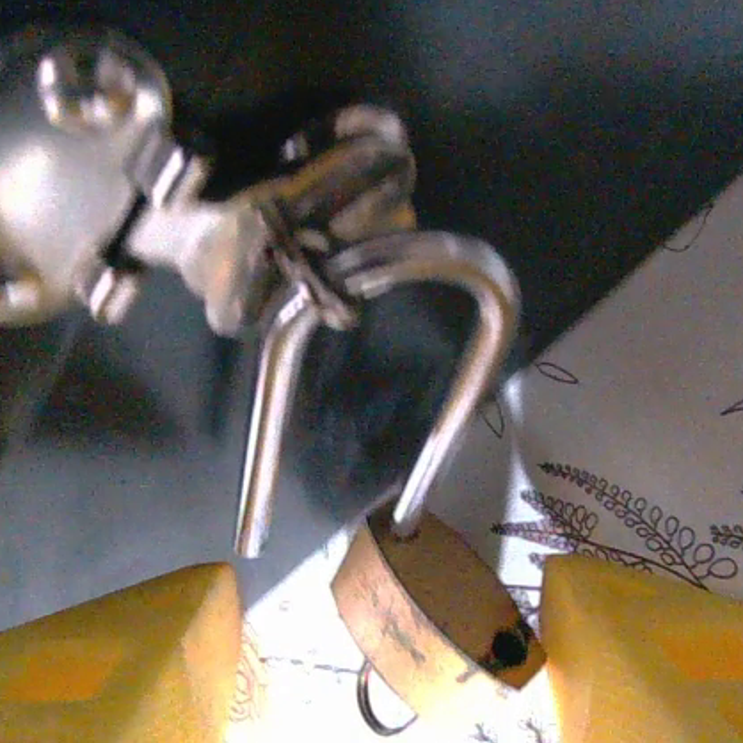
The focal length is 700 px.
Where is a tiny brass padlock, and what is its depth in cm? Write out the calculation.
Location: (432, 619)
Opposite edges: (371, 518), (468, 712)
Apparent size = √((468 − 371)² + (712 − 518)²) = 217 px
Real size ≈ 3.0 cm
Distance = focal length × real size / apparent size = 700 × 3.0 / 217 = 9.7 cm
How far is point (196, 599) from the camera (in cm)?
7.9
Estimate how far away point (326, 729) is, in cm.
13.3
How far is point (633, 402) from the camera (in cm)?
9.5
